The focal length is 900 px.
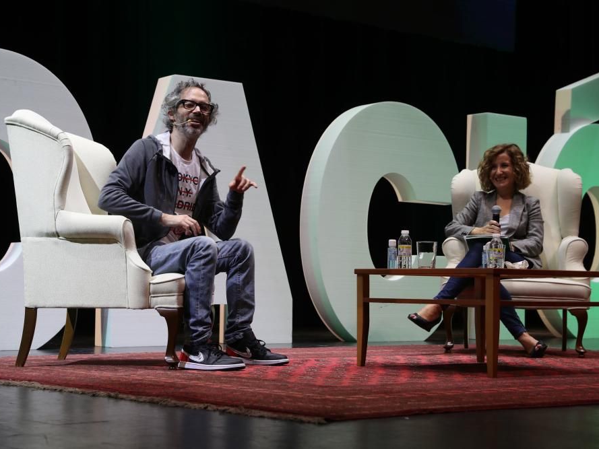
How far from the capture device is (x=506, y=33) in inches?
316

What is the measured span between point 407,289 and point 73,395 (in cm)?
357

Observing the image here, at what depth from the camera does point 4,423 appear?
199cm

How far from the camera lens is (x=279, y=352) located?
14.4 ft

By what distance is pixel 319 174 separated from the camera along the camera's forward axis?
5.40 metres

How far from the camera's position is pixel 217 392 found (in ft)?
8.00

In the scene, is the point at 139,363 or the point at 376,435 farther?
the point at 139,363

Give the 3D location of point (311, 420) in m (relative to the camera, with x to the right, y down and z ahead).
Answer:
(0.03, 0.43, 1.98)

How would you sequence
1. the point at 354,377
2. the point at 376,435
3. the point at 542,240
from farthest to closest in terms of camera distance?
the point at 542,240 → the point at 354,377 → the point at 376,435

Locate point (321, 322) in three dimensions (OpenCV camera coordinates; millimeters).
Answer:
(189, 833, 7696)

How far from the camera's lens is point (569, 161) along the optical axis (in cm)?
609

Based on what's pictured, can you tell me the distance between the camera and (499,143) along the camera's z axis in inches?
240

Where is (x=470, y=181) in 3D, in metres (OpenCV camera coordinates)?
(0.94, -0.24, 4.99)

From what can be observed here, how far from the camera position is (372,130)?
5.65m

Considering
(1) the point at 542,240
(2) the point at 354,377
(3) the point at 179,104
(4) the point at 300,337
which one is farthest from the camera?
(4) the point at 300,337

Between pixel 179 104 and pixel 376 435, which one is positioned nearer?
pixel 376 435

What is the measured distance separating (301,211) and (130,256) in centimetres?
232

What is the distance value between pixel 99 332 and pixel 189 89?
183 centimetres

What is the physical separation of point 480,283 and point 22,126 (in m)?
2.04

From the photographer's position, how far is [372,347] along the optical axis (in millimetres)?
4900

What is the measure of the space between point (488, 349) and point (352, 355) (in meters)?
1.15

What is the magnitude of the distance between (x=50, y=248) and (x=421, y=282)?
302cm

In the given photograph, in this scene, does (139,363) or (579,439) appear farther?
(139,363)
